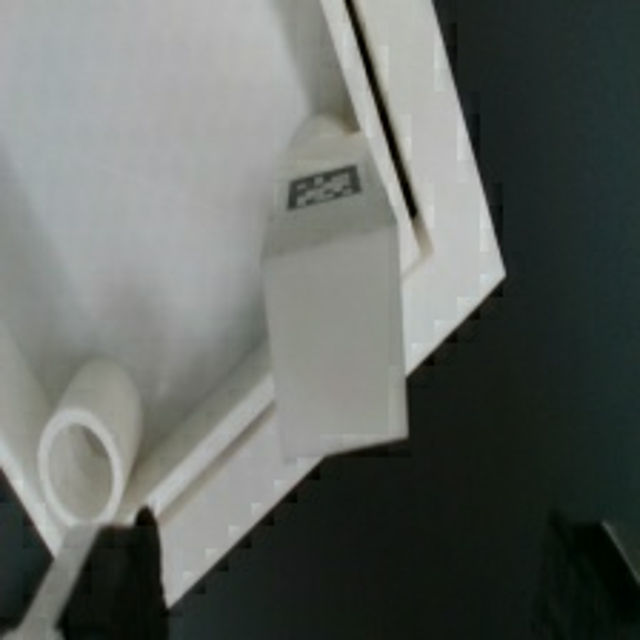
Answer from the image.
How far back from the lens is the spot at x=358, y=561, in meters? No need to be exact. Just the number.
0.23

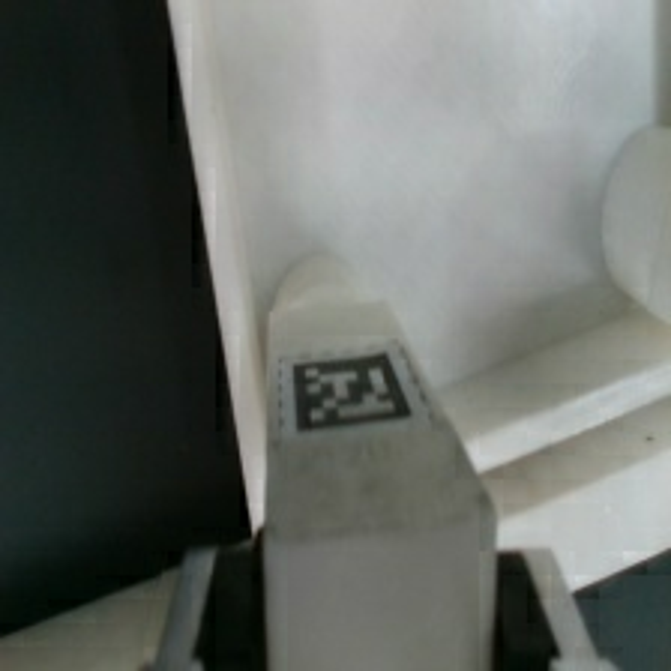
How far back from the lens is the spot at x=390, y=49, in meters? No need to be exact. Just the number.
0.14

